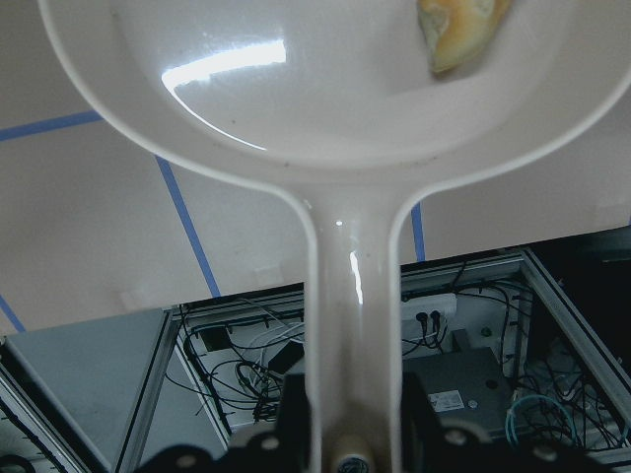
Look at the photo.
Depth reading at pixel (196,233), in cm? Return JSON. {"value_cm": 48.2}
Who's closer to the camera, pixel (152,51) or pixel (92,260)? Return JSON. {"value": "pixel (152,51)"}
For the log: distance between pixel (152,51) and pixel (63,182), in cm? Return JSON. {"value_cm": 31.1}
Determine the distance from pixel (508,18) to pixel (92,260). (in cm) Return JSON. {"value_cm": 45.8}
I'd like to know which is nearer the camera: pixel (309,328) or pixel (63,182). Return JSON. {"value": "pixel (309,328)"}
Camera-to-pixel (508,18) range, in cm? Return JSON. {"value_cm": 19.3}
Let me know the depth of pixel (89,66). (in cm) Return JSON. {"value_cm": 15.5}
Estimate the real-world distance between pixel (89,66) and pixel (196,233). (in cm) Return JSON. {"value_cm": 33.4}
